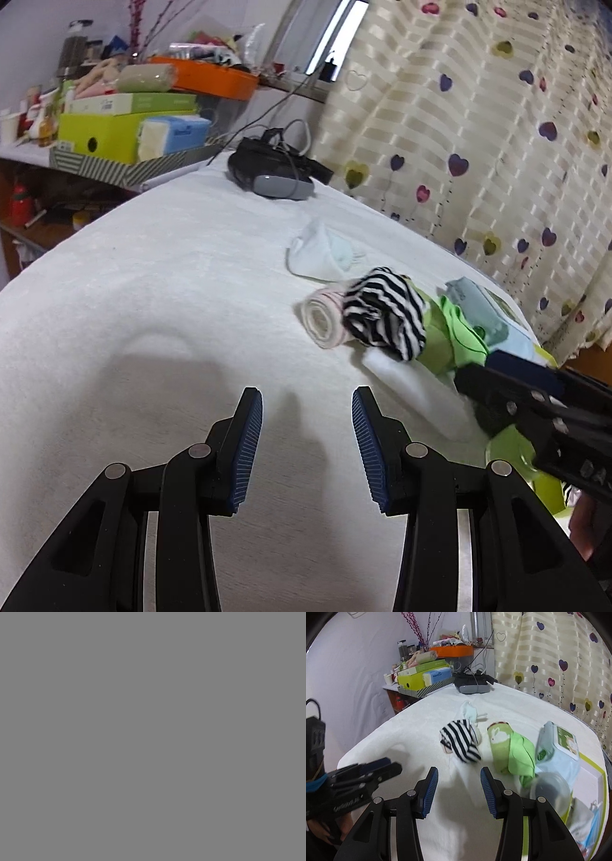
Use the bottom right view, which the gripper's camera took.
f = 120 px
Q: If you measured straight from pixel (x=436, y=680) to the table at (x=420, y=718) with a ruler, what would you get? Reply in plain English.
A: Around 27.4 centimetres.
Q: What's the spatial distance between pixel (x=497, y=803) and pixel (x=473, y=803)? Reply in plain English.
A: roughly 11.1 centimetres
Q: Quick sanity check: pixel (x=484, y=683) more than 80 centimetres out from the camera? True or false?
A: False
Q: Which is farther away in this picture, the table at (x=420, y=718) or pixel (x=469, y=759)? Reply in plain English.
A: The table at (x=420, y=718) is deeper.
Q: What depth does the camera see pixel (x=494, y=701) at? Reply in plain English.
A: It's about 38.2 centimetres away.
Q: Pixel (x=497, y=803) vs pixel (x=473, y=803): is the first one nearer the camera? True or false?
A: True
